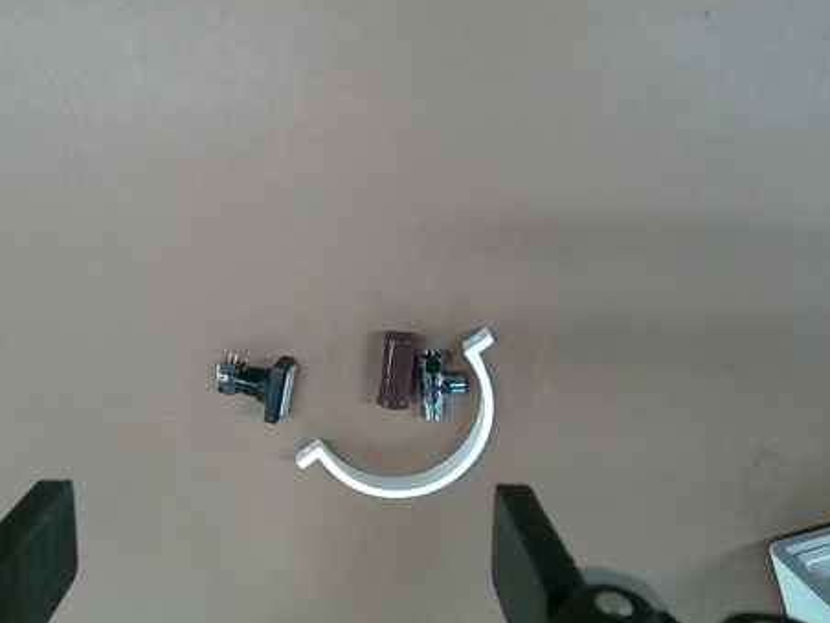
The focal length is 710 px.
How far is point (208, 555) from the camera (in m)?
0.650
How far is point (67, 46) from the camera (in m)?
0.575
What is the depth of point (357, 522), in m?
0.641
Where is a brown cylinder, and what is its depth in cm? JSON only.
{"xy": [399, 357], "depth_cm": 58.6}
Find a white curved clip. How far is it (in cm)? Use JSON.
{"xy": [423, 484], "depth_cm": 61.3}
